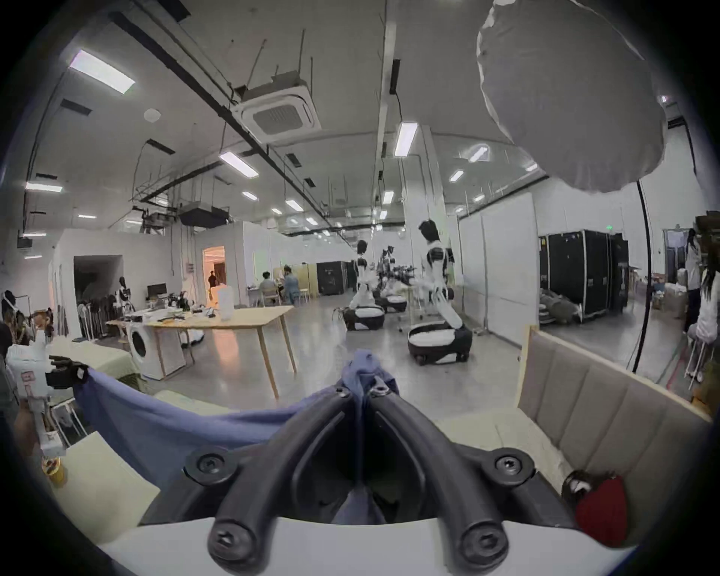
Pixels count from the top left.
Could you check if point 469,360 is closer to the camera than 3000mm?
Yes.
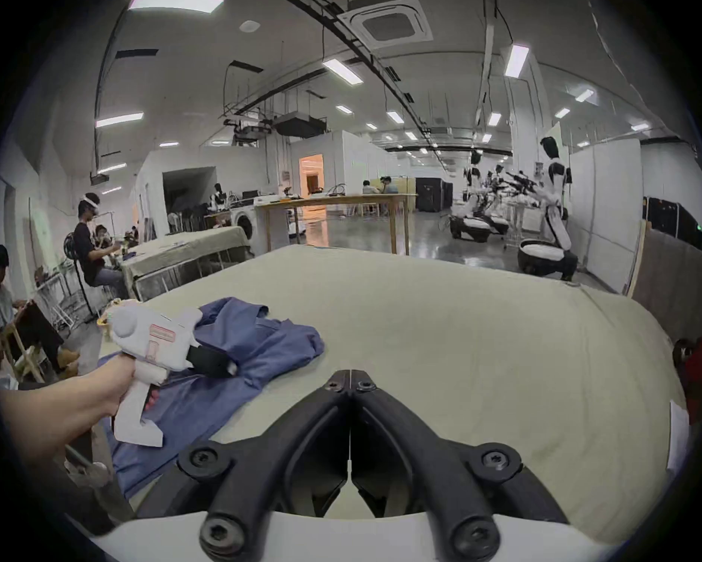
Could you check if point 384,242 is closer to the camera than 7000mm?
Yes.
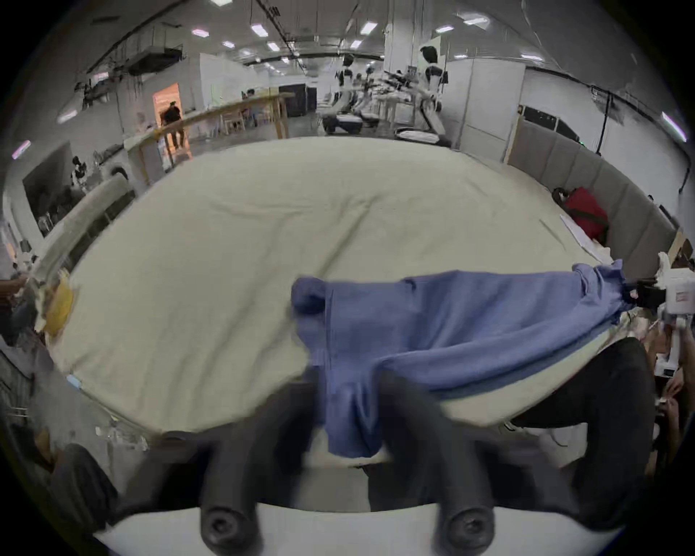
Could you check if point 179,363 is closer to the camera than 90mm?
No.
